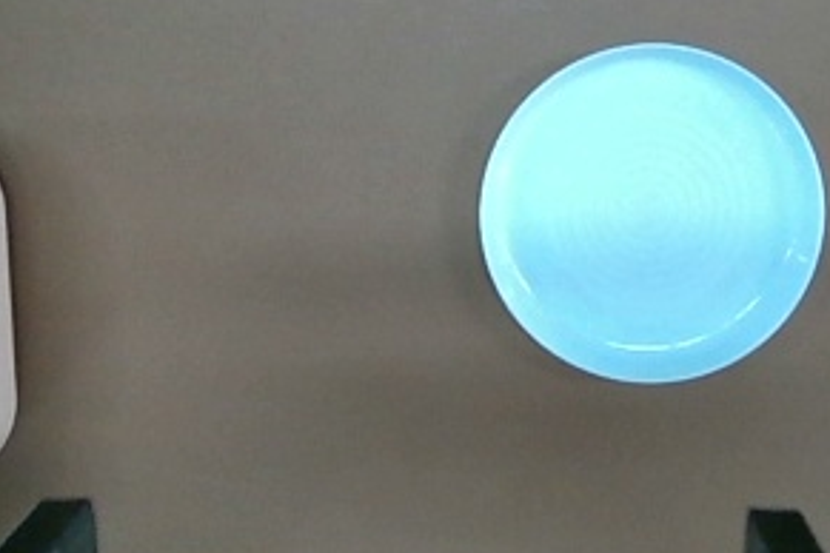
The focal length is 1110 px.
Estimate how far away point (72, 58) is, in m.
0.61
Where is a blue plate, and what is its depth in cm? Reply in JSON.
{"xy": [651, 220], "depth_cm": 60.5}
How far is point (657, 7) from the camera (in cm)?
60.1
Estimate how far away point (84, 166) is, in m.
0.62
